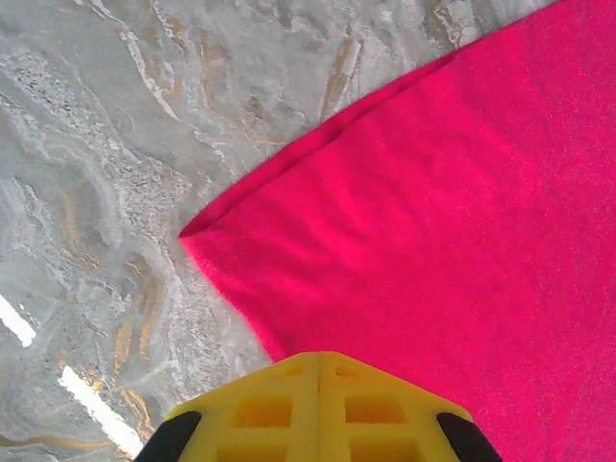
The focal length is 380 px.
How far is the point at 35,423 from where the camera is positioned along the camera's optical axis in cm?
16.9

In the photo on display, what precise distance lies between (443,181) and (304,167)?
9.7 centimetres

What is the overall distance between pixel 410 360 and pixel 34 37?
0.850 feet

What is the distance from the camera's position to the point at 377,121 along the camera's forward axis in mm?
218

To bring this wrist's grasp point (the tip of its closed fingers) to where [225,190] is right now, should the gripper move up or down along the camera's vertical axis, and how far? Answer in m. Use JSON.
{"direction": "up", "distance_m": 0.056}

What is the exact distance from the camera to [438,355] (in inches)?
10.17

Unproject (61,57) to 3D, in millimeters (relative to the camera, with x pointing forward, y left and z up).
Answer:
(154, 104, 72)

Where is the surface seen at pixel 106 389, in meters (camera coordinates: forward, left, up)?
(0.179, 0.099, -0.076)

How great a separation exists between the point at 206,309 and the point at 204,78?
0.113 meters

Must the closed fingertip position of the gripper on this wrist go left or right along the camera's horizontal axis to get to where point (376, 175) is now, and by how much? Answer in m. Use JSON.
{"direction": "right", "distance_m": 0.036}

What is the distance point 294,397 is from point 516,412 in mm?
306

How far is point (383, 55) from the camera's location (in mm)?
214

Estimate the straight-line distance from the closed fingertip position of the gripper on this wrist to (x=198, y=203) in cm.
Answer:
11.8

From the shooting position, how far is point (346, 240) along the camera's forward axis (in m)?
0.219

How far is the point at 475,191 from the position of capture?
25.6cm

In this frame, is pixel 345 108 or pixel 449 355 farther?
pixel 449 355

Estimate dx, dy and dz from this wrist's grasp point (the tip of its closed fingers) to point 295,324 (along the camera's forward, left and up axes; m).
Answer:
(0.118, 0.011, -0.017)

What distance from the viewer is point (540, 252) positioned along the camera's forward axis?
0.291 metres

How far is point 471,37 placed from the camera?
0.237 meters

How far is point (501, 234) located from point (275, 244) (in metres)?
0.171

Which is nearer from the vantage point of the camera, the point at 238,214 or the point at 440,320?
the point at 238,214

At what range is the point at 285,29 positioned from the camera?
7.46 inches

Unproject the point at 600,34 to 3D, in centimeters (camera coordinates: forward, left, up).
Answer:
(28.4, -21.8, 15.0)

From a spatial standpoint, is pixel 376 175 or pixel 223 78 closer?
pixel 223 78

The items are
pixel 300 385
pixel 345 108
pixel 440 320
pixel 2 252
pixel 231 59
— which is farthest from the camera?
pixel 440 320

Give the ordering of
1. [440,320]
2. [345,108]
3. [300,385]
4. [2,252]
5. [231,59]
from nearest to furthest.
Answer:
[300,385] → [2,252] → [231,59] → [345,108] → [440,320]

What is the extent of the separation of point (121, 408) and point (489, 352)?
245 millimetres
